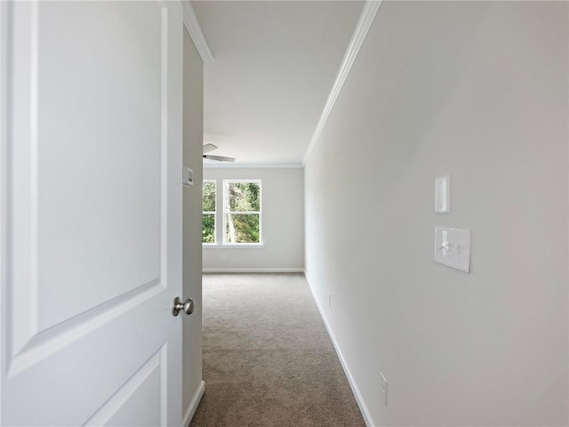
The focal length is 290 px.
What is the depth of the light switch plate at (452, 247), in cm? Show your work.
Endpoints: (454, 228), (454, 269)
Physical size: about 11.6 cm
Size in pixels = 269 - 228 = 41 px
Distance = focal length * physical size / size in pixels = 290 * 11.6 / 41 = 82.0 cm
